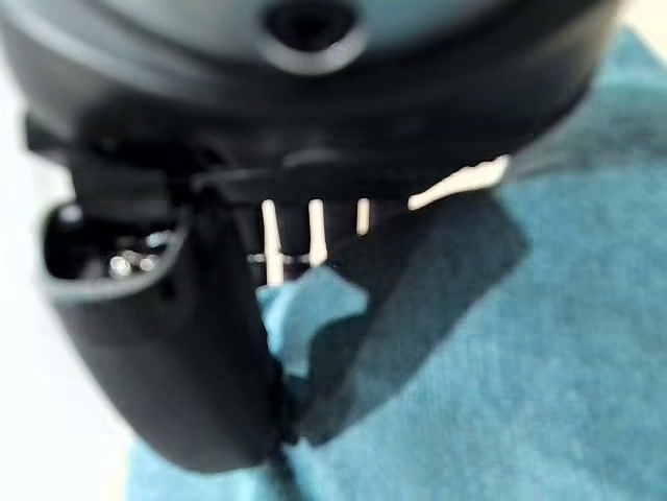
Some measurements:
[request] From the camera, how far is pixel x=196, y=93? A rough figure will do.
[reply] around 5cm
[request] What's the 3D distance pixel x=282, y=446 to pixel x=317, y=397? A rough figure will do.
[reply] around 2cm
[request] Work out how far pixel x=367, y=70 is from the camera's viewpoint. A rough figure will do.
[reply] around 4cm
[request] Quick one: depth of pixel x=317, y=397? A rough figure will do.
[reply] around 8cm
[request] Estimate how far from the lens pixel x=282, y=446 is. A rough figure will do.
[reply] around 9cm
